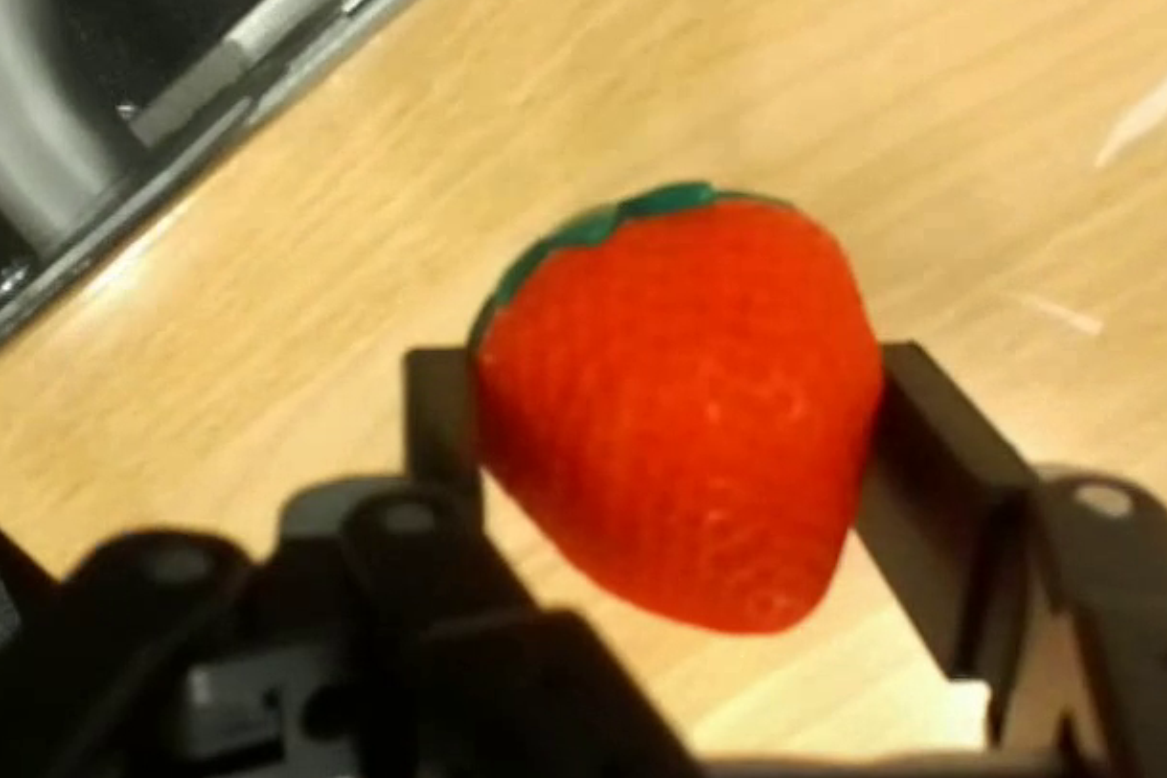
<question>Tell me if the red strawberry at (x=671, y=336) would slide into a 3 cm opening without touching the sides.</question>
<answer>No</answer>
